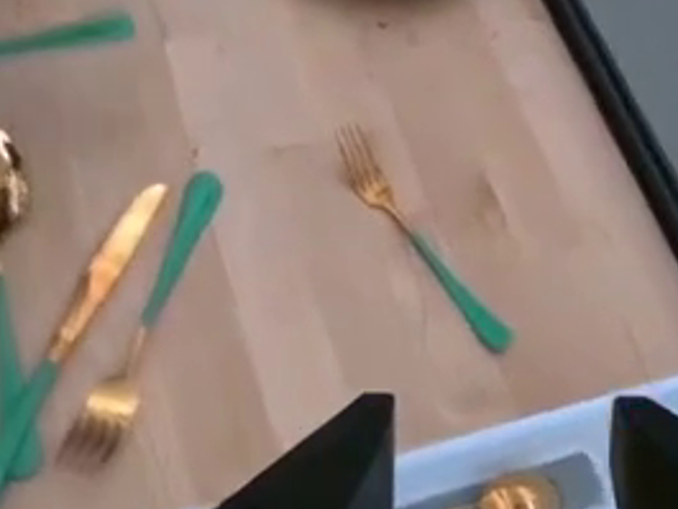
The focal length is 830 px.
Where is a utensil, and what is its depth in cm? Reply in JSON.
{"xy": [103, 425], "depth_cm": 42.8}
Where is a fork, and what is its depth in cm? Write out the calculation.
Pixel: (364, 175)
Opposite edges: (338, 134), (500, 352)
Size in pixels = sqrt((500 - 338)^2 + (352 - 134)^2) = 272 px
Physical size ≈ 18.2 cm
Distance from the camera = focal length * physical size / size in pixels = 830 * 18.2 / 272 = 55.5 cm
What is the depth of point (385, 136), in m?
0.565
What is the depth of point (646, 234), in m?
0.579
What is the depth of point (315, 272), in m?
0.503
